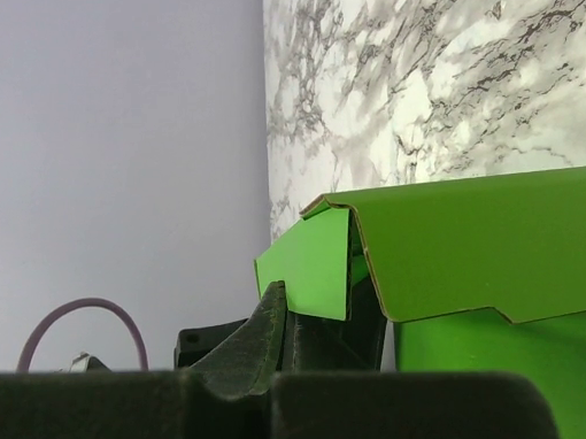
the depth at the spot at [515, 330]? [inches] 5.9 inches.
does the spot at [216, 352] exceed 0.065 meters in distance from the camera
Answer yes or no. Yes.
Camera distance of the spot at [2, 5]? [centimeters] 72.0 centimeters.
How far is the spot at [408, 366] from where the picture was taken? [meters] 0.236 meters.
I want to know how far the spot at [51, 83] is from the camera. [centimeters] 72.9 centimeters.
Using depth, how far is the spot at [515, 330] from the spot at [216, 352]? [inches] 4.3 inches.
